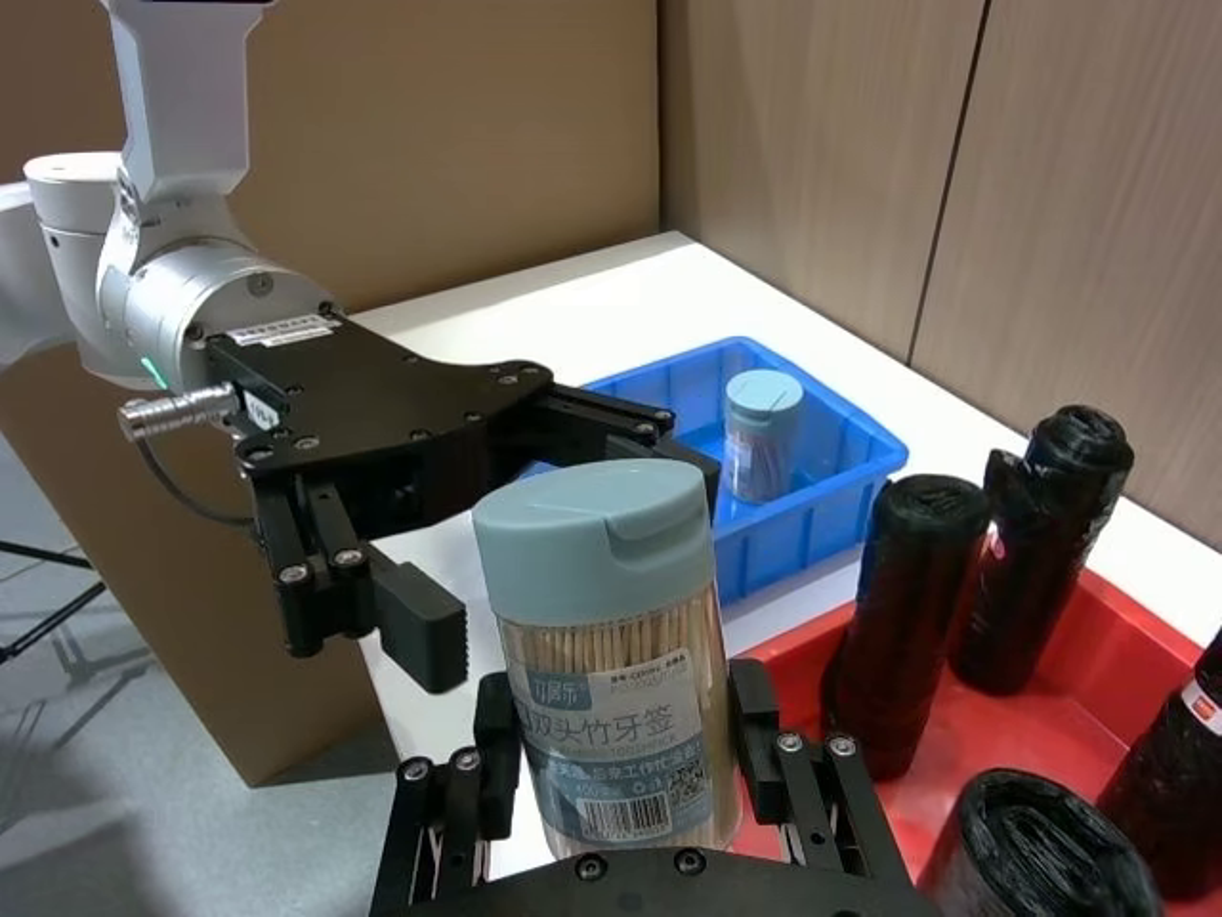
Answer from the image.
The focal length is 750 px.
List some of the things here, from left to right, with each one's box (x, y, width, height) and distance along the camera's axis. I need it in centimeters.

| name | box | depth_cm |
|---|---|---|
| blue plastic basket | [586, 338, 323, 268] | 50.0 |
| red plastic tray | [733, 571, 468, 306] | 37.0 |
| black plastic roll | [823, 476, 166, 303] | 27.5 |
| black plastic roll | [918, 770, 245, 147] | 18.7 |
| black plastic roll | [951, 405, 183, 290] | 32.4 |
| black plastic roll | [1098, 634, 124, 266] | 30.5 |

